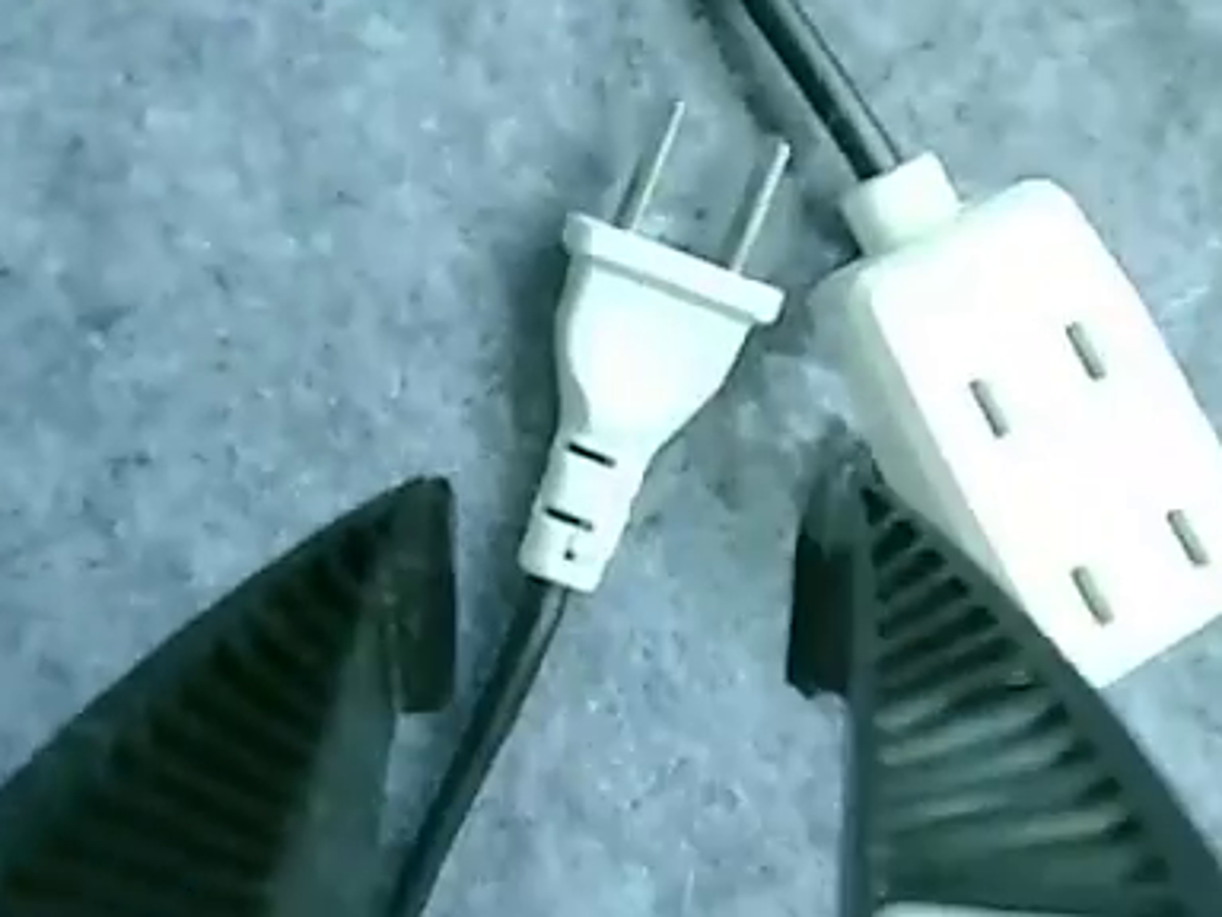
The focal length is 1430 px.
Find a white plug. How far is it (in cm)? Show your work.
Location: (644, 332)
Endpoints: (556, 337), (736, 362)
Size in pixels = √((736 - 556)² + (362 - 337)²) = 182 px
Real size ≈ 1.9 cm
Depth = focal length · real size / size in pixels = 1430 · 1.9 / 182 = 14.9 cm
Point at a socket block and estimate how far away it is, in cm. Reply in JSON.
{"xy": [1048, 421], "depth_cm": 14.4}
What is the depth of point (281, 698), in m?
0.099
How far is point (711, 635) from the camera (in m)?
0.158
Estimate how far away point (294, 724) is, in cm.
9.6
